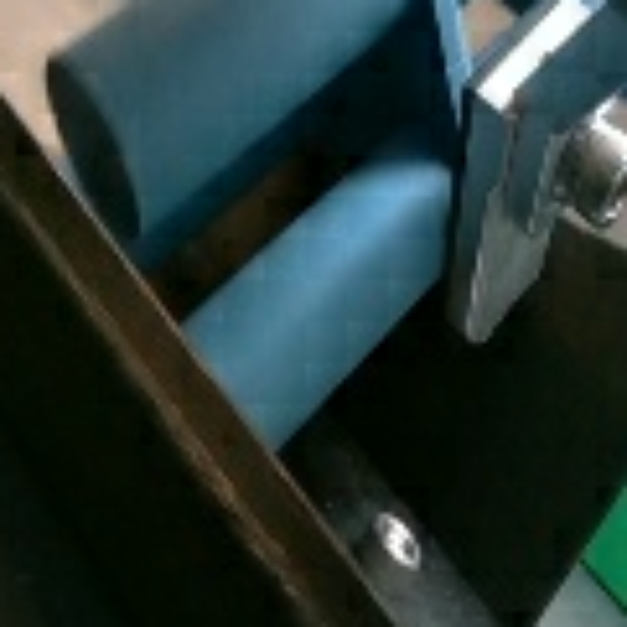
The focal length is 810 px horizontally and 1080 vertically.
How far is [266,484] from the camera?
6.9cm

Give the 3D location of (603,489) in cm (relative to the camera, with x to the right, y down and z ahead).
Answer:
(5.2, 2.3, 14.2)

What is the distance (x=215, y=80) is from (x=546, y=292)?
0.07 meters

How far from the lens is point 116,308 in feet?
0.24

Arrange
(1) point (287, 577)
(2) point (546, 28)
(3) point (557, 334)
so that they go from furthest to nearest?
(3) point (557, 334) > (2) point (546, 28) > (1) point (287, 577)

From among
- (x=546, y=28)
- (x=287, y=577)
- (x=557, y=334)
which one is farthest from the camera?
(x=557, y=334)

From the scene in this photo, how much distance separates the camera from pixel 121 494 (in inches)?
3.36

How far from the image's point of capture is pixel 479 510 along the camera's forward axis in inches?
6.01

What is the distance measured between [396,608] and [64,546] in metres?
0.05

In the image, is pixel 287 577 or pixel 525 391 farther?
pixel 525 391

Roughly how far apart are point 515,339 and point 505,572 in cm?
3.3

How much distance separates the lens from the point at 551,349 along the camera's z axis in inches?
5.72

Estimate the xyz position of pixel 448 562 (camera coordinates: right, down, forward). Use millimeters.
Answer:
(26, 36, 155)

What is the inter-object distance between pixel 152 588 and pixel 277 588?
26 mm

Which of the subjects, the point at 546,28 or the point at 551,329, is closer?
the point at 546,28

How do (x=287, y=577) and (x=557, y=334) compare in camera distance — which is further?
(x=557, y=334)

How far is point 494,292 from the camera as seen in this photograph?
124 mm

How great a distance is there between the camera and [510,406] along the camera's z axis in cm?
14.9

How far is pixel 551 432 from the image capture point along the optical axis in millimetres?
146

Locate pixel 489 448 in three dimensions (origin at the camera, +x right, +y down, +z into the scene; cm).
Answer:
(3.3, 1.9, 15.1)

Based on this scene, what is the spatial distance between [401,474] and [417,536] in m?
0.01

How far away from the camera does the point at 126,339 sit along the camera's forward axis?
73 millimetres

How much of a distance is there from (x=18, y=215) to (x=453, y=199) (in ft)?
0.22
